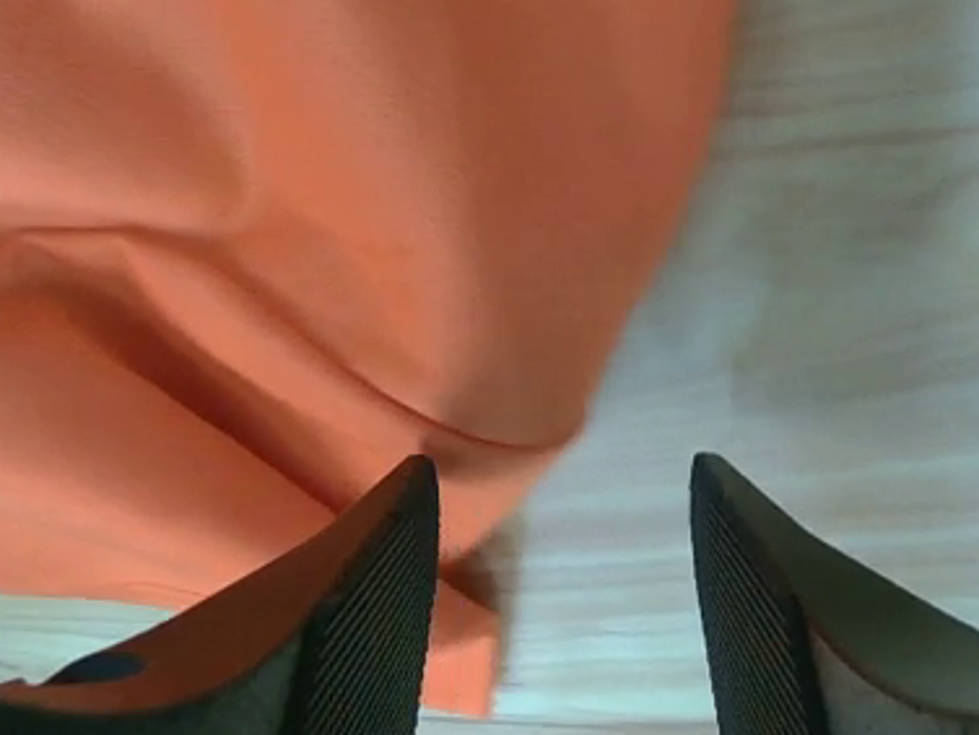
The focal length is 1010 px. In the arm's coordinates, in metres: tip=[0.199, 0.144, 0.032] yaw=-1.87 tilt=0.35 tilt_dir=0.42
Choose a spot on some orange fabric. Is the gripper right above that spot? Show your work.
Orange fabric: pixel (235, 89)
Going straight down, the gripper lands at: (588, 421)
Gap right in the image ≈ -0.049 m
Gap up in the image ≈ 0.052 m
Image right, in the arm's axes = (cos(yaw), sin(yaw)) = (cos(-1.87), sin(-1.87)) = (-0.295, -0.956)
Image up, in the arm's axes = (-sin(yaw), cos(yaw)) = (0.956, -0.295)
Move = gap right · image right + gap up · image up = -0.049 · (-0.295, -0.956) + 0.052 · (0.956, -0.295) = (0.064, 0.032) m
Target = tip + move = (0.199, 0.144) + (0.064, 0.032) = (0.263, 0.176) m
Distance to move = √(0.064² + 0.032²) = 0.072 m
Lined up (within 0.02 m)? 0.072 ≥ 0.02, so no
